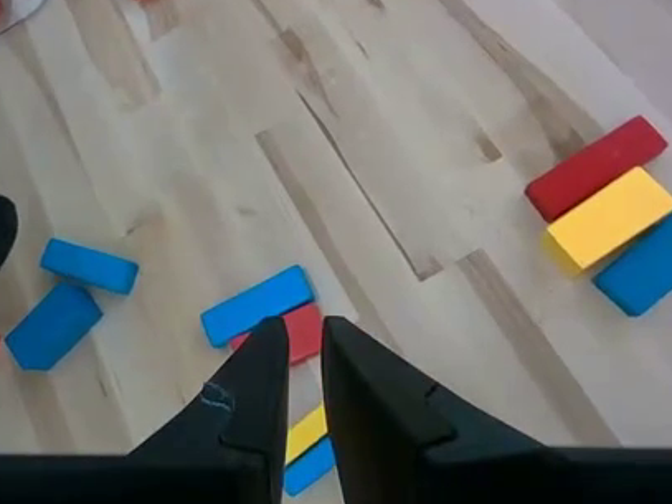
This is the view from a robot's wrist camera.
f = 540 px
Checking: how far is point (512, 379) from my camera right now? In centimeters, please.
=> I'd estimate 32.9 cm.
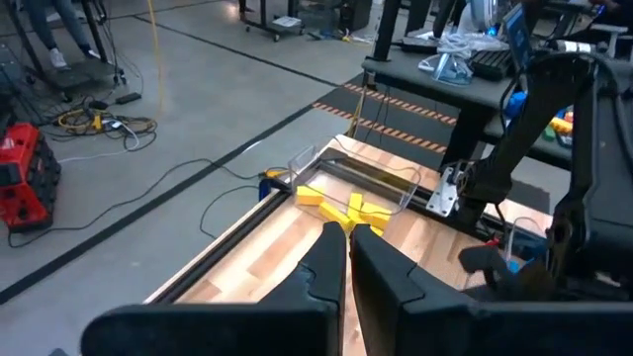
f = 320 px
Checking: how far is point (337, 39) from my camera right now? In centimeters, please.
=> I'd estimate 460.4 cm.
